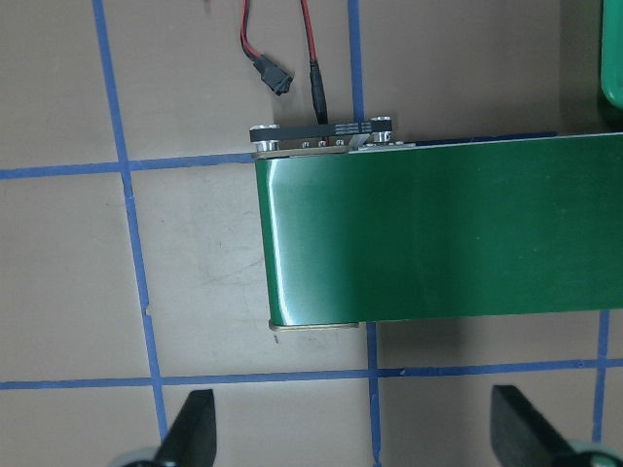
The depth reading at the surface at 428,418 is 0.499 m.
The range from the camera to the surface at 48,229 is 0.476 m.
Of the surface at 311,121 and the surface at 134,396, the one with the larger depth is the surface at 134,396.
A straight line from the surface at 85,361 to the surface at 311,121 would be 0.365 m long.
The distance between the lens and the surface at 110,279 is 0.484 m.
